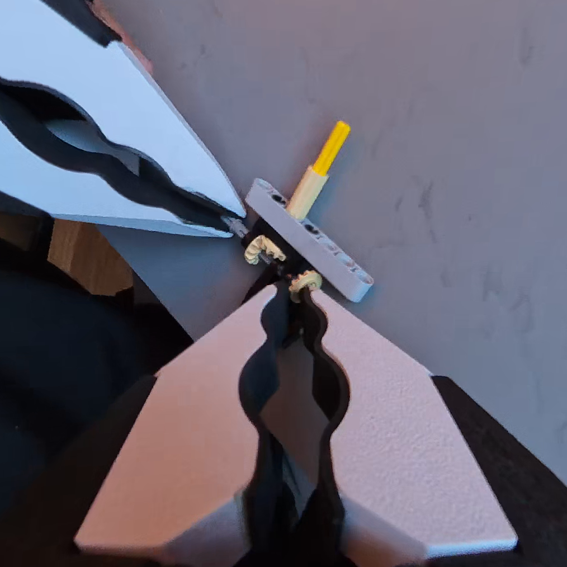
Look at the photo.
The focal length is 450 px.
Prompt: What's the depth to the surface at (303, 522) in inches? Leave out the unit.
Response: 6.9

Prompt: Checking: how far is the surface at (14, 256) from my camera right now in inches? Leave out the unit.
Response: 13.7

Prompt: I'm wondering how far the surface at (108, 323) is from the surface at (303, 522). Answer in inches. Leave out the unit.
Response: 8.0

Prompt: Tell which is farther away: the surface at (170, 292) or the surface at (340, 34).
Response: surface at (170, 292)

